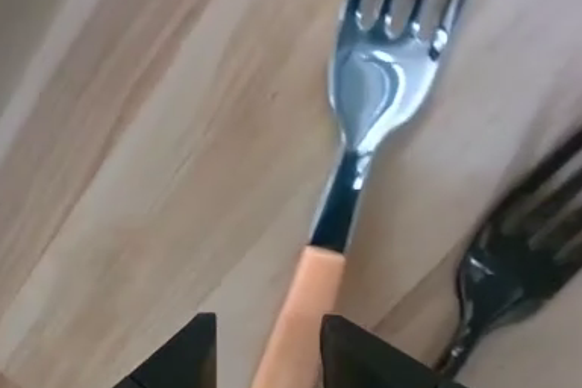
Looking from the camera, should the label 'the orange-handled fork at pixel (384, 64) is on the left of the dark fork at pixel (543, 234)' be rejected?
[a] yes
[b] no
-> [b] no
Viewed in portrait after an anticlockwise quarter-turn, does the orange-handled fork at pixel (384, 64) lie toward the top or bottom?
[a] bottom
[b] top
-> [b] top
In an image editor, if I drag the gripper horizontally until it overlaps the dark fork at pixel (543, 234), which direction, right or left, do I drag?
[a] left
[b] right
-> [b] right
